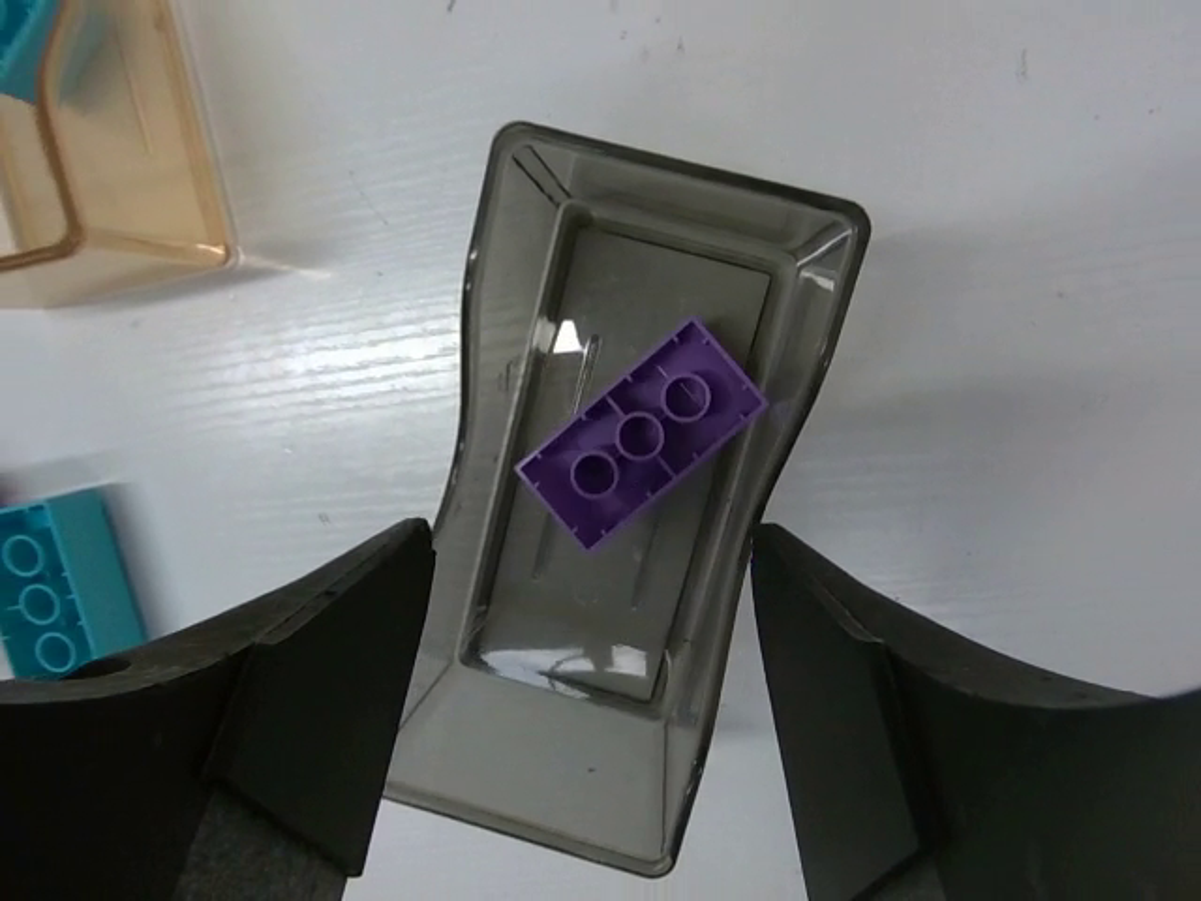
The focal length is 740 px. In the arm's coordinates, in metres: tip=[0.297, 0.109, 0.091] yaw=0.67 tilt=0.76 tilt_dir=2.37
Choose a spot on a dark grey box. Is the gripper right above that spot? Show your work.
Dark grey box: pixel (503, 357)
Where the gripper would land: (620, 493)
Offset right in the image ≈ -0.030 m
Offset up in the image ≈ 0.036 m
Image right, in the arm's axes = (cos(yaw), sin(yaw)) = (cos(0.67), sin(0.67)) = (0.784, 0.621)
Image up, in the arm's axes = (-sin(yaw), cos(yaw)) = (-0.621, 0.784)
Move = offset right × image right + offset up × image up = -0.030 × (0.784, 0.621) + 0.036 × (-0.621, 0.784) = (-0.046, 0.010) m
New position = tip + move = (0.297, 0.109) + (-0.046, 0.010) = (0.251, 0.119) m
Length of the move = √((-0.046)² + 0.010²) = 0.047 m
Lined up (within 0.02 m)? 0.047 ≥ 0.02, so no
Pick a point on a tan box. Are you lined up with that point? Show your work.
Tan box: pixel (132, 179)
Where the gripper would land: (620, 493)
Offset right in the image ≈ -0.154 m
Offset up in the image ≈ 0.092 m
Image right, in the arm's axes = (cos(yaw), sin(yaw)) = (cos(0.67), sin(0.67)) = (0.784, 0.621)
Image up, in the arm's axes = (-sin(yaw), cos(yaw)) = (-0.621, 0.784)
Move = offset right × image right + offset up × image up = -0.154 × (0.784, 0.621) + 0.092 × (-0.621, 0.784) = (-0.178, -0.024) m
New position = tip + move = (0.297, 0.109) + (-0.178, -0.024) = (0.119, 0.085) m
Length of the move = √((-0.178)² + (-0.024)²) = 0.180 m
Lined up (within 0.02 m)? 0.180 ≥ 0.02, so no
